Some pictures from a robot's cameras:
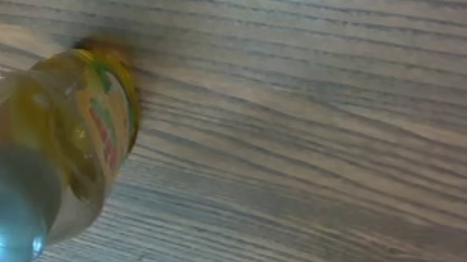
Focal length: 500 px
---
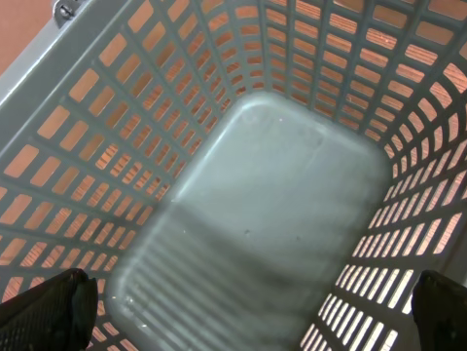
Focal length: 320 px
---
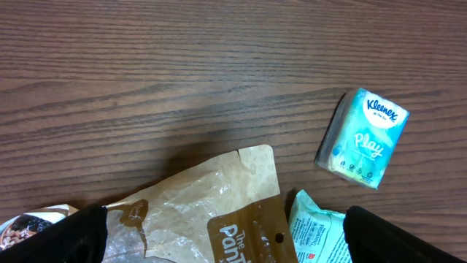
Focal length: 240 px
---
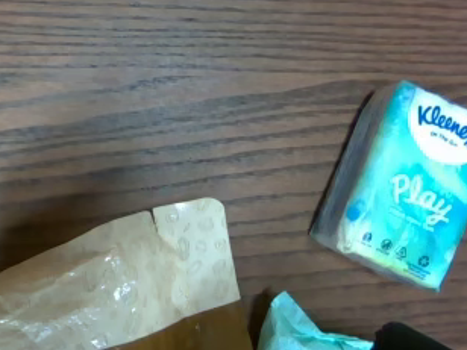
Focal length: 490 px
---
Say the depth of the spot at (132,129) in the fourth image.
Close to 212 millimeters.
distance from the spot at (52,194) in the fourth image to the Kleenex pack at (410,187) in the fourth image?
The distance is about 147 millimeters.
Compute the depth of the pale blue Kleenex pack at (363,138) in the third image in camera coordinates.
I'd say 195 millimeters.
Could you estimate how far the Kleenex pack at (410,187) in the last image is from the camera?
Estimated at 214 millimeters.
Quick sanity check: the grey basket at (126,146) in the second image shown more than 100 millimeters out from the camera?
yes
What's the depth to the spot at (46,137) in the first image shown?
142 millimeters from the camera.
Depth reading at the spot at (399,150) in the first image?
Maybe 291 millimeters.
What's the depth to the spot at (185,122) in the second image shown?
That's 333 millimeters.
